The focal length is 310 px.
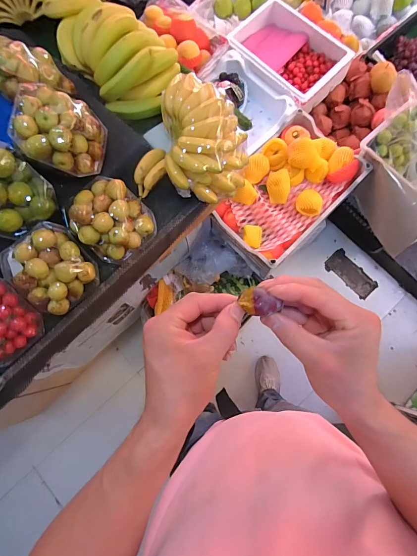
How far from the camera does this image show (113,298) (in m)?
0.72

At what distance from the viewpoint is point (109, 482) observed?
0.862 ft

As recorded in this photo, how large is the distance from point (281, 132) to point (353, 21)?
2.970 feet

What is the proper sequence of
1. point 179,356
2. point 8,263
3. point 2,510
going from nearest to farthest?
point 179,356 → point 8,263 → point 2,510

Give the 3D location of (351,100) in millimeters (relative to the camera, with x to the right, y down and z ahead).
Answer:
(627, -779, 1363)

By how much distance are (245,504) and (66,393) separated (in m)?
1.56

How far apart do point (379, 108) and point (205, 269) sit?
1012 millimetres

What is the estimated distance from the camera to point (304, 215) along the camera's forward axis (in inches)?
44.04

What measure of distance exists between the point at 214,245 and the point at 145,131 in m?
0.63

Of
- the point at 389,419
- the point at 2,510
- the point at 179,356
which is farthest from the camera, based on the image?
the point at 2,510

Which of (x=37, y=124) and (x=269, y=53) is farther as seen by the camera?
(x=269, y=53)

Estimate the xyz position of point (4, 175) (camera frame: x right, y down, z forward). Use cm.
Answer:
(-34.6, -17.4, 52.8)

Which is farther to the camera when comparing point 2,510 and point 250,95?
point 2,510

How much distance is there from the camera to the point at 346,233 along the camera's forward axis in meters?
1.58

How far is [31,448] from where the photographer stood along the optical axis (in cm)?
154.4

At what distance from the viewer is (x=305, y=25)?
1325mm

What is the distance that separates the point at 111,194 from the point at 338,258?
1289 mm

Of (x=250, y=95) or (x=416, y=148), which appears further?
(x=250, y=95)

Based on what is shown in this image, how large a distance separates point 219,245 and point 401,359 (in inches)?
40.02

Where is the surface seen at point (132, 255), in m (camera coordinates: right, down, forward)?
(-0.162, -0.047, 0.668)

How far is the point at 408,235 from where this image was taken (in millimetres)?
1136

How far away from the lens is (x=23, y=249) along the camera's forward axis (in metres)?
0.56

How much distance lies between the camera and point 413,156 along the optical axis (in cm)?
110.2
